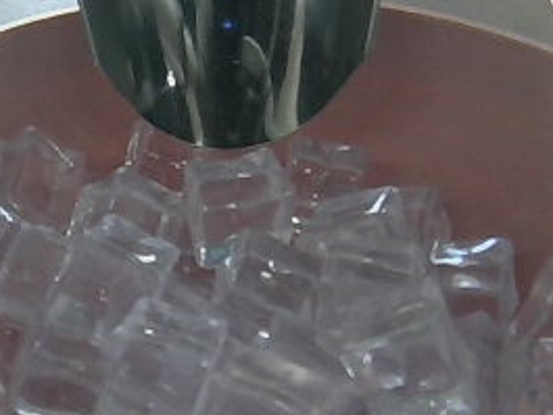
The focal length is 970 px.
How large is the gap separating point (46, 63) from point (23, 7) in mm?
264

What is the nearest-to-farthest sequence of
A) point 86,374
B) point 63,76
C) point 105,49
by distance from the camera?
1. point 86,374
2. point 105,49
3. point 63,76

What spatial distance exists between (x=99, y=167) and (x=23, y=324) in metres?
0.068

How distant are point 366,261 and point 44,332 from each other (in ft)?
0.240

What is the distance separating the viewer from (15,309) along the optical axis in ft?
0.698

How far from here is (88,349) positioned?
20.6cm

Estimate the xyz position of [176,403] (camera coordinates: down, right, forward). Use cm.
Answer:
(3.8, -1.9, 18.5)

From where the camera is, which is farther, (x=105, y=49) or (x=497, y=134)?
(x=497, y=134)

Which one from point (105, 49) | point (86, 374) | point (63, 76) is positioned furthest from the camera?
point (63, 76)

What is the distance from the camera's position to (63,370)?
205 mm

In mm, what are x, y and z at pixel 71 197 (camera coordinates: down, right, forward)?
(-3, -52, 245)

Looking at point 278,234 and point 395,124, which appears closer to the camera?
point 278,234

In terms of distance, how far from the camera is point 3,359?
21.3cm

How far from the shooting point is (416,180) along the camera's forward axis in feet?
0.913

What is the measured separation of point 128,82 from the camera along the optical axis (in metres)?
0.229

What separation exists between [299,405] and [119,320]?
1.86 inches

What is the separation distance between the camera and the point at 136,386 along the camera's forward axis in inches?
7.35

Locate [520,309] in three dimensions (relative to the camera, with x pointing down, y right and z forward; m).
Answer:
(0.025, 0.057, 0.239)

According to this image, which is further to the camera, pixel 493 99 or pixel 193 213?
pixel 493 99

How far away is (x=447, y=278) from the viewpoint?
23.4cm

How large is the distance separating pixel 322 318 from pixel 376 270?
18 millimetres

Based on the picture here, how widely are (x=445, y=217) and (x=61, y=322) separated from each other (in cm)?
11.0

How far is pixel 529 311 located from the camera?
0.237 meters
